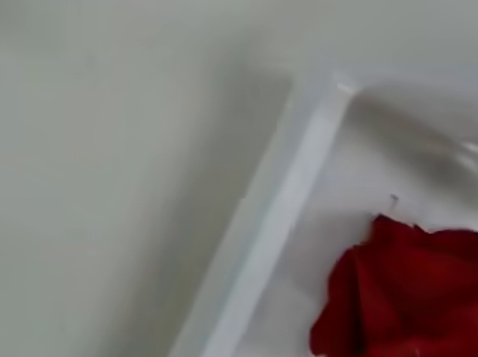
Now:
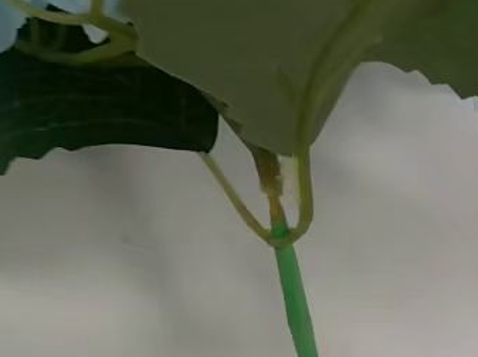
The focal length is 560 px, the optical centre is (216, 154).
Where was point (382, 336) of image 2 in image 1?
out of view
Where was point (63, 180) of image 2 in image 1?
out of view
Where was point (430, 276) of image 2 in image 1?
out of view
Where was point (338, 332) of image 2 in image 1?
out of view
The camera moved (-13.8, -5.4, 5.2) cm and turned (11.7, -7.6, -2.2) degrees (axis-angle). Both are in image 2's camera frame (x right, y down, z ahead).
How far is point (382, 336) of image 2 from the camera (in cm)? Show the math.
Match in image 1: out of view, so can't triangulate
Depth ≈ 15.5 cm
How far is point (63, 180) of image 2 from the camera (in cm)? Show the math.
Match in image 1: out of view, so can't triangulate
Depth ≈ 14.3 cm
